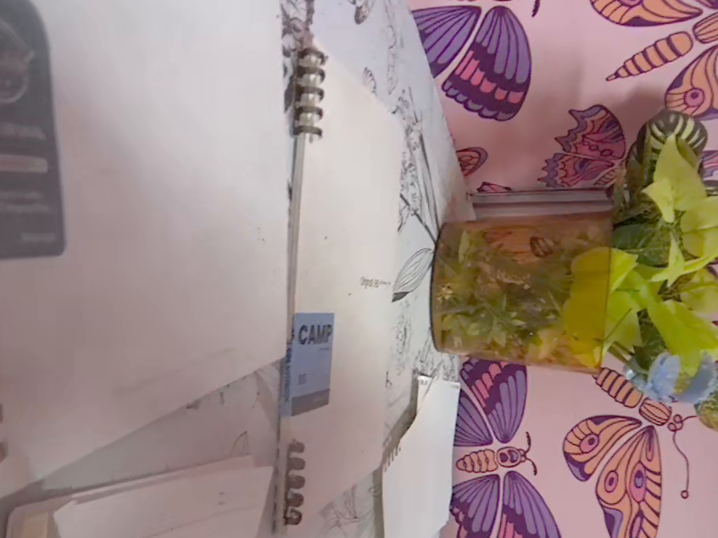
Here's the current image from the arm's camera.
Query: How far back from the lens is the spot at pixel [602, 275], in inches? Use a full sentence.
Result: The z-distance from the camera to the spot at pixel [602, 275] is 22 inches.
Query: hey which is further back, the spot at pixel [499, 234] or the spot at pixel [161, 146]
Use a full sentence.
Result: Between the spot at pixel [499, 234] and the spot at pixel [161, 146], the more distant from the lens is the spot at pixel [499, 234].
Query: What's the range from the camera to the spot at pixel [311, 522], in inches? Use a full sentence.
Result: From where the picture was taken, the spot at pixel [311, 522] is about 14 inches away.
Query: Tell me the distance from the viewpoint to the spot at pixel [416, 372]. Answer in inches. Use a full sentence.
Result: The z-distance from the camera to the spot at pixel [416, 372] is 23 inches.
